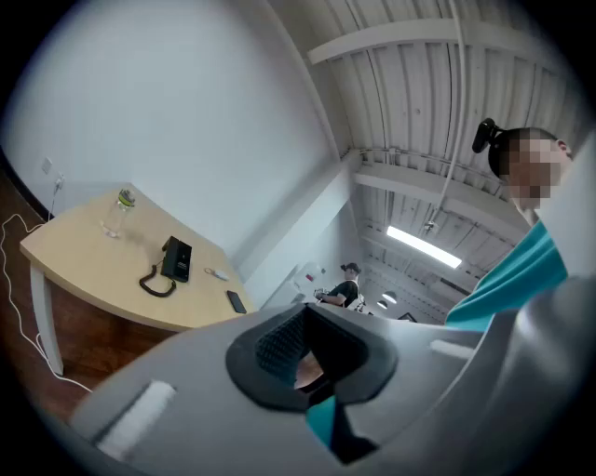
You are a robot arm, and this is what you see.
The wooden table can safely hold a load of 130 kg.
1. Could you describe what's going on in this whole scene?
A wide, round fisheye view shows a room with white walls, a ribbed white ceiling and a light wood table holding a few small items. A person in a teal top with a device strapped to their head is close by on the right, and another person in dark clothing and a cap is in the background. Grey and black parts of the gripper fill the bottom of the view.
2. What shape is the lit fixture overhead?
A long, thin rectangle
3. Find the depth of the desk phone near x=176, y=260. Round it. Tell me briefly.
I'd estimate 0.4 meters.
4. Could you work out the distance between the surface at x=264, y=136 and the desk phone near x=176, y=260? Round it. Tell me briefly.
They're about 1.2 meters apart.
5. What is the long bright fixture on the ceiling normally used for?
It is used to light up the room.
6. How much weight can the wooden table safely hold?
130 kg
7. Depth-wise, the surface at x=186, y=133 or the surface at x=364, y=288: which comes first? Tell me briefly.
The nearer one is the surface at x=186, y=133.
